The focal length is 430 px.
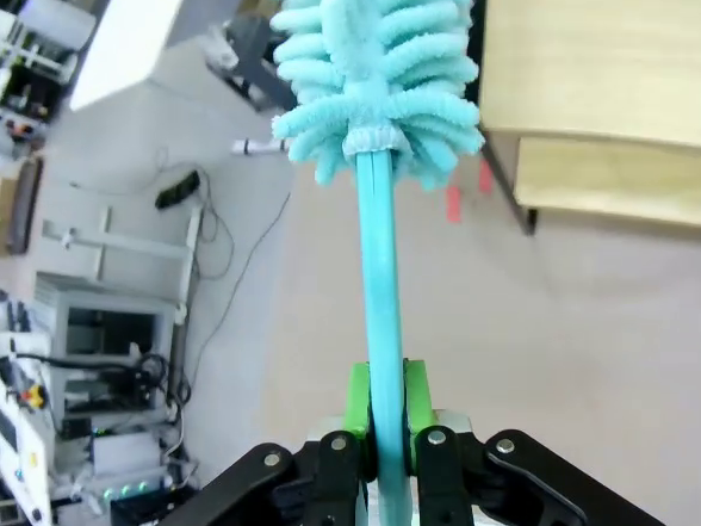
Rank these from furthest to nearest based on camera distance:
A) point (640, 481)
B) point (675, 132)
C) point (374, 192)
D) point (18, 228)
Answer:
point (18, 228), point (640, 481), point (675, 132), point (374, 192)

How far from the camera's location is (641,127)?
0.19 meters

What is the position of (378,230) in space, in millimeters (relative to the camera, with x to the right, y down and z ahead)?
(8, -9, 117)

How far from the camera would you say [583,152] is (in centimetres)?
36.4

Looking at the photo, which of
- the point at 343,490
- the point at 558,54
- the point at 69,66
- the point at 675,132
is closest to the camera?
the point at 343,490

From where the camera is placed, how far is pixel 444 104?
10.8 cm

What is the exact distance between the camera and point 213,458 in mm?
1880

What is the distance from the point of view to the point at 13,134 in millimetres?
3884

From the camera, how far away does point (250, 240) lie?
192.6cm

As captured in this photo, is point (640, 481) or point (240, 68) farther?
point (240, 68)

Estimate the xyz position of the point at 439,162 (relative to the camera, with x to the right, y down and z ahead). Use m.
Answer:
(0.026, -0.029, 0.123)

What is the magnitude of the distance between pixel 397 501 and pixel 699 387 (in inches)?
20.30

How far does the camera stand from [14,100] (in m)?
3.28

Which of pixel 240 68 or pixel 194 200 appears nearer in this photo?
pixel 240 68

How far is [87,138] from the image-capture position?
2.97 metres

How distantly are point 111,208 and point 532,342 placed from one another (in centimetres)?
278.3

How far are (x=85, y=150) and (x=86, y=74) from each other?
2020mm

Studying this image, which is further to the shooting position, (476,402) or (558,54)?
(476,402)

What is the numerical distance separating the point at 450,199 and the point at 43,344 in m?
1.67

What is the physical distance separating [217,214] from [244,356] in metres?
0.70

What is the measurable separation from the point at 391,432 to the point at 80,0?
5679 millimetres

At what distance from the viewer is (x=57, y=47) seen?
3.51 meters

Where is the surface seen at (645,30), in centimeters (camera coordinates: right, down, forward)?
(17.4, -13.8, 18.6)
